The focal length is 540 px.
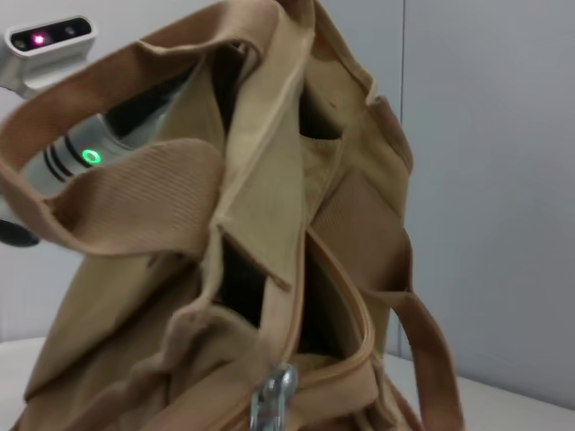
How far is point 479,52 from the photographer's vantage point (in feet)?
2.14

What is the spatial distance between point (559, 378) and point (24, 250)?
0.75 m

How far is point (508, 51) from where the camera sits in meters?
0.63

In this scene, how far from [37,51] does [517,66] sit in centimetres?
49.2

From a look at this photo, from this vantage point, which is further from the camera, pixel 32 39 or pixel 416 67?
pixel 416 67

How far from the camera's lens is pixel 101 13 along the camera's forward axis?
876mm

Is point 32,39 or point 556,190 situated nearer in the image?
point 32,39

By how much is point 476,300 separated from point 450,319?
0.05 metres

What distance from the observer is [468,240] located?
67.6 centimetres

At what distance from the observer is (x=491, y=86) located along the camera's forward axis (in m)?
0.64

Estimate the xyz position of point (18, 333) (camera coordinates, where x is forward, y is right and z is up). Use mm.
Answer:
(841, -421, -179)

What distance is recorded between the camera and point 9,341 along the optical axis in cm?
83.5

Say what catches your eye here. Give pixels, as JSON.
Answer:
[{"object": "silver zipper slider", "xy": [272, 399]}, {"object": "khaki food bag", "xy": [179, 314]}]

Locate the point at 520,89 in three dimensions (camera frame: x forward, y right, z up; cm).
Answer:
(61.7, 25.5, 14.3)

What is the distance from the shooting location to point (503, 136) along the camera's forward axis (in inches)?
24.96

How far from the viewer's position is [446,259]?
0.70 metres

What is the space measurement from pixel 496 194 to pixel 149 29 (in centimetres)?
62.7
